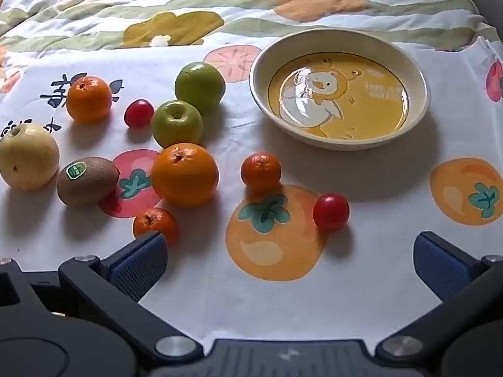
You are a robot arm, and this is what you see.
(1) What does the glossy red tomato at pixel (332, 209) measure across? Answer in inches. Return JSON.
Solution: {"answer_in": 1.2}
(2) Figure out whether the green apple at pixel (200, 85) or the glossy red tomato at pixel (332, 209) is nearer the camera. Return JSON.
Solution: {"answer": "glossy red tomato"}
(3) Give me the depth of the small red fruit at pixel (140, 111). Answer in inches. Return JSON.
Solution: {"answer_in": 15.9}
